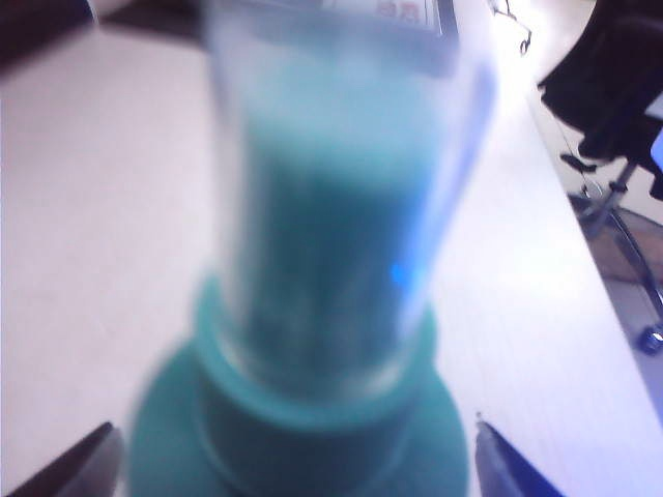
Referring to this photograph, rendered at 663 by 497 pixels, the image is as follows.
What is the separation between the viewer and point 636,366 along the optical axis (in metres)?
0.169

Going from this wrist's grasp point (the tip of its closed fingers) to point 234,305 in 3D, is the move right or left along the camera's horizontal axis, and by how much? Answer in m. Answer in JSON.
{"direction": "left", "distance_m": 0.028}

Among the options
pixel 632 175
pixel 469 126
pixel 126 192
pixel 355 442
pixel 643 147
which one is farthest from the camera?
pixel 632 175

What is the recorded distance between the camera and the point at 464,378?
15.5 cm

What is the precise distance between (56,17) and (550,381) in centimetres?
33.7

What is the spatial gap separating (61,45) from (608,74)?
0.961 meters

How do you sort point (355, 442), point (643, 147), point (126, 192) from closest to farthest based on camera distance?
1. point (355, 442)
2. point (126, 192)
3. point (643, 147)

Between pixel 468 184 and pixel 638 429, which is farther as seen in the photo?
pixel 468 184

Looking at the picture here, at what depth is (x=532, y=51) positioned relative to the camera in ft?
7.379

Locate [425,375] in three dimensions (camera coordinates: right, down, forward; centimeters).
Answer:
(2.8, 4.1, 15.3)

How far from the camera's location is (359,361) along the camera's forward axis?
0.502 ft

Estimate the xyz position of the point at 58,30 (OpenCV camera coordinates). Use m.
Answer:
(-0.176, -0.137, 0.293)

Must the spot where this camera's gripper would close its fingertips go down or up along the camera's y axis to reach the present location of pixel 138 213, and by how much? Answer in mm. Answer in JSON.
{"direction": "up", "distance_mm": 52}

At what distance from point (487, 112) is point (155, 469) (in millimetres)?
277

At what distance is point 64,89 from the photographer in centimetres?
25.4

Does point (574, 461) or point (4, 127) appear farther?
point (4, 127)

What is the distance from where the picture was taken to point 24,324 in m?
0.146

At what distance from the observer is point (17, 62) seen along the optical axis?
0.265 meters

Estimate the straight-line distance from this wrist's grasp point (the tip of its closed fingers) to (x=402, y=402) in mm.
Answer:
54

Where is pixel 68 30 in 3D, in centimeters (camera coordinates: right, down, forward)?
(-17.4, -14.1, 30.2)

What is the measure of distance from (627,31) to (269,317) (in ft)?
3.145

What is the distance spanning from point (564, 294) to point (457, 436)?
86 mm

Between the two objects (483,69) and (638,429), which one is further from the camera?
(483,69)

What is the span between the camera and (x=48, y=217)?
0.182 metres

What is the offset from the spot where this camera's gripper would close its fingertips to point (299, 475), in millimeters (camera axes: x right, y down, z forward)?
(-1, 18, 22)

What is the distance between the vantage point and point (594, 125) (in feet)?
3.224

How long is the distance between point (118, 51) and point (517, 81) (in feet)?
0.914
